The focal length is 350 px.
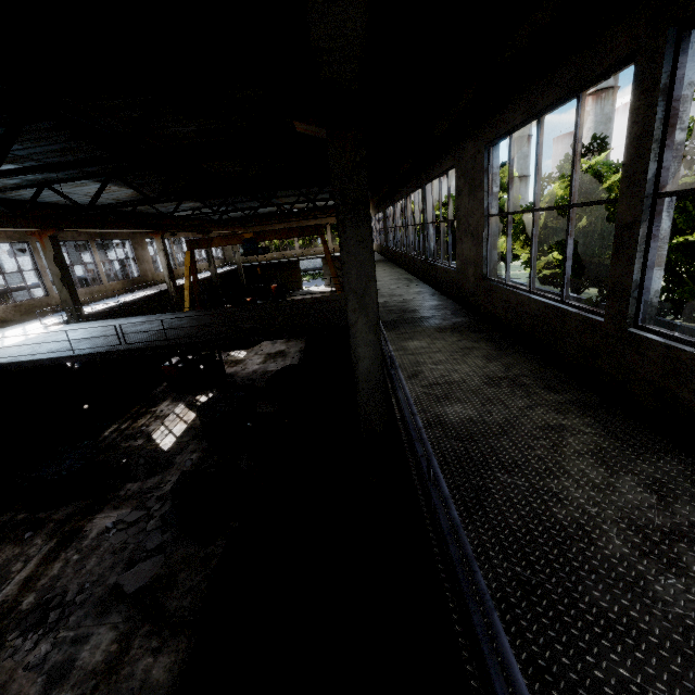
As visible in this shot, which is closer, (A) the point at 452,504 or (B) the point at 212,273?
(A) the point at 452,504

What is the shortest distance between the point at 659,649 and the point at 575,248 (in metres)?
17.7

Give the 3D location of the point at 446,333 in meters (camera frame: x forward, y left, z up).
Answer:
(7.28, -2.08, 0.28)

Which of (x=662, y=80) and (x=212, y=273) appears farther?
(x=212, y=273)

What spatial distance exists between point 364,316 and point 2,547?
1070 cm

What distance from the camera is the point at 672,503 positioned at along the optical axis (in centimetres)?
266

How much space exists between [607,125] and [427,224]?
86436 mm

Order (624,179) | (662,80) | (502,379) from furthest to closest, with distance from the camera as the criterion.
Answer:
(502,379), (624,179), (662,80)

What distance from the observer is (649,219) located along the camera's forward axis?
11.1 ft

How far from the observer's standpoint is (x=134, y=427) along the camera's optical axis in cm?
1370

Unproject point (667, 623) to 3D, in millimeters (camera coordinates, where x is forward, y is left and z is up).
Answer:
(1916, -1763, -1524)

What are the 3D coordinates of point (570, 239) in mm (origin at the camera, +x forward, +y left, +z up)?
(4672, -3000, 1453)

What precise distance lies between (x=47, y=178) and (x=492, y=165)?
16.3m

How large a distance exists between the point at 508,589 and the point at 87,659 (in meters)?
7.51

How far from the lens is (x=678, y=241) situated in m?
8.84

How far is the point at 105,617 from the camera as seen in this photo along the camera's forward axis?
651cm

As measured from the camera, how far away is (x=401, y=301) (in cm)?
1097

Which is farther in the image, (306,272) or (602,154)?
(306,272)

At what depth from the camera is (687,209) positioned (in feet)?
26.1

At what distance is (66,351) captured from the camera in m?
9.64

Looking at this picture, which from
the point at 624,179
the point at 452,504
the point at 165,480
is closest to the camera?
the point at 452,504

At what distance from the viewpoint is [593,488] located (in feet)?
9.48

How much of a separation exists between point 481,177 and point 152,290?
2314 centimetres
